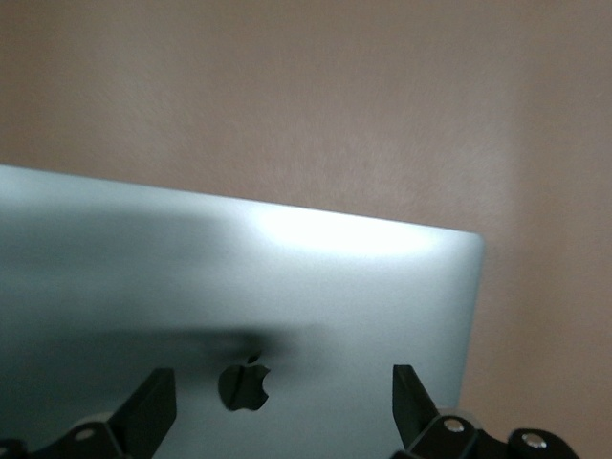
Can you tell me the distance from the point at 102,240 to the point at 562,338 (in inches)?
12.98

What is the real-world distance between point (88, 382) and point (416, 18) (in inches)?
11.40

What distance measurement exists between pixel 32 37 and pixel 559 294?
1.228 ft

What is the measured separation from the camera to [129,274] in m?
0.20

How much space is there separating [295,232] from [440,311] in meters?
0.11

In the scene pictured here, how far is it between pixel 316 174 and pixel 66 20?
15.3 centimetres

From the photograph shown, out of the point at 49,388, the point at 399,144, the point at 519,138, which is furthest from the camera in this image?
the point at 519,138

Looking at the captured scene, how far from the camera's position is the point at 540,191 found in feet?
0.88

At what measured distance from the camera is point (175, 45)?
201 millimetres

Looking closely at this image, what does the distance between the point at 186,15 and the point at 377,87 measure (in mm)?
117

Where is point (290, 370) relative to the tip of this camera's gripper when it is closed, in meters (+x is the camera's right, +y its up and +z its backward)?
(-0.001, -0.022, -0.062)

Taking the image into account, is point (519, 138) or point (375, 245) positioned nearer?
point (375, 245)

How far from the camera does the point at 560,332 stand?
28.5cm

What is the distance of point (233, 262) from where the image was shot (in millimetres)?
213

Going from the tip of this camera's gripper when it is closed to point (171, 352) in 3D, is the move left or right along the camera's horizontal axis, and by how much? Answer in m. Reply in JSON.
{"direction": "left", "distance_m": 0.067}

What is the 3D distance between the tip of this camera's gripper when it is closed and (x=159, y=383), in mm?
54

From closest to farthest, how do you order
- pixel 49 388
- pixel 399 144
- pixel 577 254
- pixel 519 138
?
pixel 49 388, pixel 399 144, pixel 519 138, pixel 577 254

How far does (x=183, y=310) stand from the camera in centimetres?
20.8

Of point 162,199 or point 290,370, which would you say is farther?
point 290,370

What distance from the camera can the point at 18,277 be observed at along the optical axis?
186 mm

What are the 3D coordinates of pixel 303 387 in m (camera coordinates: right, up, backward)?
(-0.003, -0.096, -0.230)

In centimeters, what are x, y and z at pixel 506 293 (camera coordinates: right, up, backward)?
(14.4, -4.4, -26.9)

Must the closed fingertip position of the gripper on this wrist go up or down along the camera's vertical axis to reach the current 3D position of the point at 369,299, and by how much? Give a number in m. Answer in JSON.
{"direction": "up", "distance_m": 0.020}

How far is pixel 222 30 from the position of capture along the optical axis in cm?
20.6

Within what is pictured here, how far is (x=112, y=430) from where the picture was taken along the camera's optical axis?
108 mm

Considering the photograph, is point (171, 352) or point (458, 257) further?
point (458, 257)

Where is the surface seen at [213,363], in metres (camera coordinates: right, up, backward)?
(-0.055, -0.076, -0.215)
